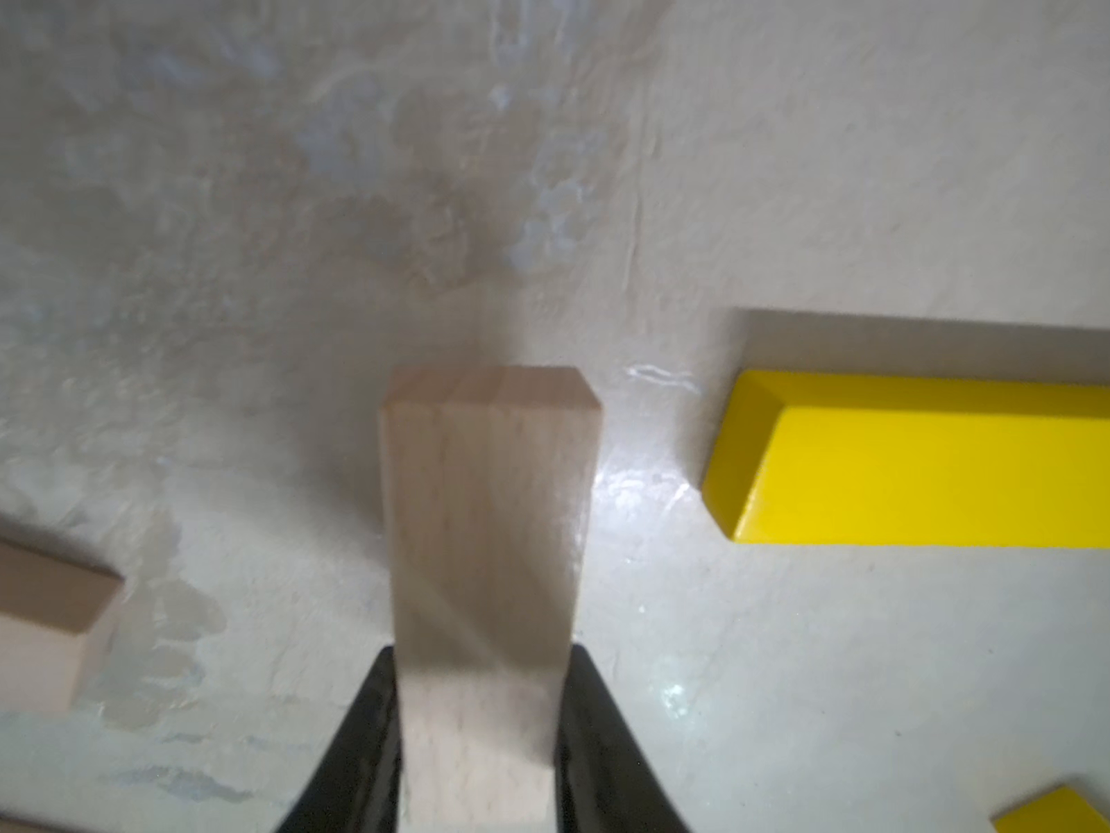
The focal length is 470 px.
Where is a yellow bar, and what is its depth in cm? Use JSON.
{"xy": [844, 458], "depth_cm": 8.4}
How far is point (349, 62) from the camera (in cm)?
6.5
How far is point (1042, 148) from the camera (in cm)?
7.4
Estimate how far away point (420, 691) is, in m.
0.08
